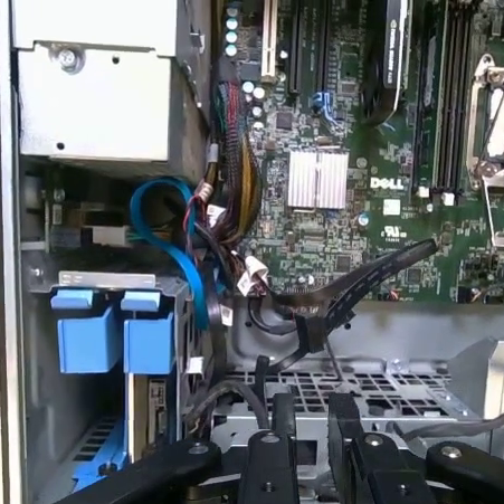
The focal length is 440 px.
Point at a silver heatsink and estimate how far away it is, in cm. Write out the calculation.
Location: (319, 180)
Endpoints: (287, 178), (346, 181)
Apparent size = sqrt((346 - 287)**2 + (181 - 178)**2) = 59 px
Physical size ~ 4.4 cm
Depth = focal length * physical size / apparent size = 440 * 4.4 / 59 = 32.8 cm
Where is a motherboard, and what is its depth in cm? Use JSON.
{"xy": [364, 224], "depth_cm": 33.6}
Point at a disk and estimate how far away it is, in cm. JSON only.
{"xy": [150, 408], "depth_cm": 21.6}
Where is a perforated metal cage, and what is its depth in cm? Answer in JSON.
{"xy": [420, 393], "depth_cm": 32.4}
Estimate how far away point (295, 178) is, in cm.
32.7
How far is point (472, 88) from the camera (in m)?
0.332
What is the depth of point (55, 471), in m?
0.242
